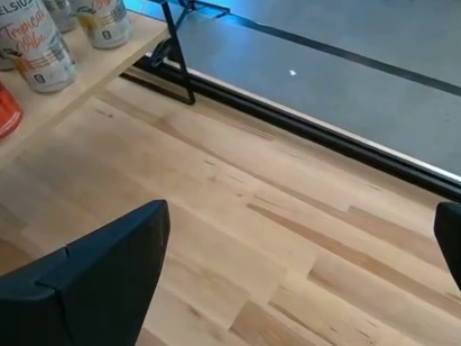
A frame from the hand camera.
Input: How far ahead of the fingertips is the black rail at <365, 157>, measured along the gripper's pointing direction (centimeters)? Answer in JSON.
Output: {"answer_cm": 38.0}
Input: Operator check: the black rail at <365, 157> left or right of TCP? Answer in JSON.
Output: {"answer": "right"}
